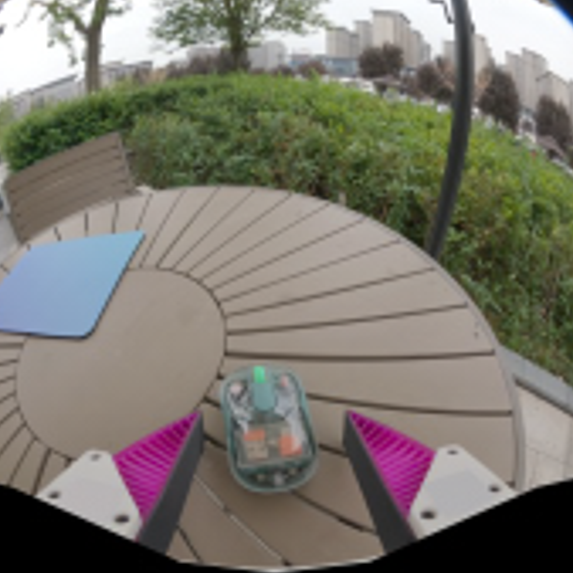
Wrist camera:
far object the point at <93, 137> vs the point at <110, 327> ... The point at <93, 137>.
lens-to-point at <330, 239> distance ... 399 mm.
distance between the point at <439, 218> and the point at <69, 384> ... 855 mm.
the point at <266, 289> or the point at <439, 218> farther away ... The point at <439, 218>.
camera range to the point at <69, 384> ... 204 mm.
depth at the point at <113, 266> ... 336 mm.
